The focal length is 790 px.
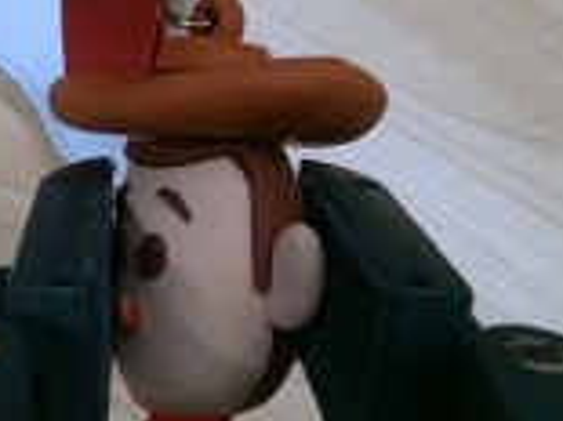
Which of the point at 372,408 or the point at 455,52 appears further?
the point at 455,52

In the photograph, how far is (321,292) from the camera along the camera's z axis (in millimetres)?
93

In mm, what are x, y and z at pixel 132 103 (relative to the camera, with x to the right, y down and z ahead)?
(-18, -13, 92)

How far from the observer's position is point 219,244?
92 millimetres

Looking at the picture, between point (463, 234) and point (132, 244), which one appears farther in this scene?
point (463, 234)

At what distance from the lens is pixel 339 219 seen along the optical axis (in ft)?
0.304

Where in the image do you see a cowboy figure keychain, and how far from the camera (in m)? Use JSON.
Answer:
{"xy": [208, 292], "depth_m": 0.091}

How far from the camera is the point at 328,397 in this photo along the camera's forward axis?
0.090 m

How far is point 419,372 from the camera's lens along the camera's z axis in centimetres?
7.9

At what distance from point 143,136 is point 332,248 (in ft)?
0.087

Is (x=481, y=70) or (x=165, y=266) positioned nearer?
(x=165, y=266)

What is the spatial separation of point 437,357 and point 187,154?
3.7 cm

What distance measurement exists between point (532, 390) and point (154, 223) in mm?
44

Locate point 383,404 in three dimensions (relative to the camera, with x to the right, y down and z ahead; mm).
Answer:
(9, 19, 80)

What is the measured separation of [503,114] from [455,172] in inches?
1.04

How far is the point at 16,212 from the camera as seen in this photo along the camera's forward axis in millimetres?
237

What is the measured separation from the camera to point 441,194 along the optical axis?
270 mm

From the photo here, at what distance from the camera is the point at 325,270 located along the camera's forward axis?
93 mm
